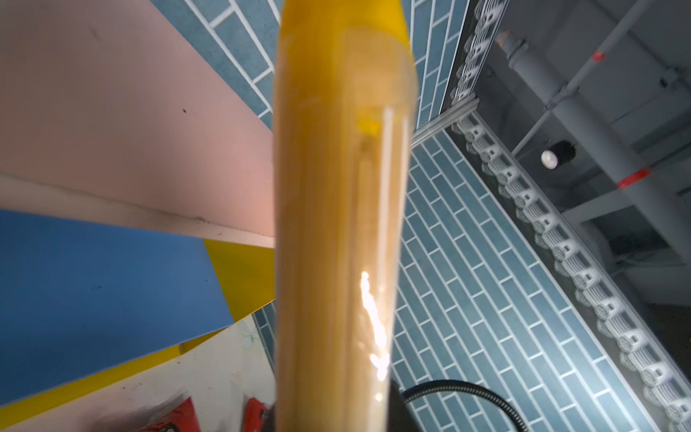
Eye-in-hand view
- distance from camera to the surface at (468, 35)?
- 22.5 in.
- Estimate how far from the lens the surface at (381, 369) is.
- 2.3 in.
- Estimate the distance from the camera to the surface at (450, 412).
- 25.8 in.
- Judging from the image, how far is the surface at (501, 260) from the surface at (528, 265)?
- 2.6 in.
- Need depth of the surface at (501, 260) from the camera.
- 27.7 in.
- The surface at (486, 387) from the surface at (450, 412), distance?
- 4.6 in.
